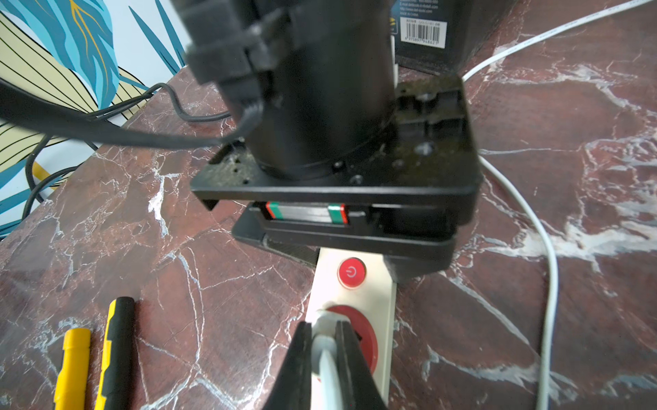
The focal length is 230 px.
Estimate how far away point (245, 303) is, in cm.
17.7
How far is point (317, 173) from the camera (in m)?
0.070
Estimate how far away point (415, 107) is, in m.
0.088
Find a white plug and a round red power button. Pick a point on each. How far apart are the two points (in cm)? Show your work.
White plug: at (322, 322), depth ≈ 10.0 cm
Round red power button: at (351, 272), depth ≈ 13.3 cm
Gap across the image ≈ 2.0 cm
Depth gap = 13.3 - 10.0 = 3.3 cm
Straight-line distance = √(gap across the image² + depth gap²) = √(2.0² + 3.3²) = 3.9 cm
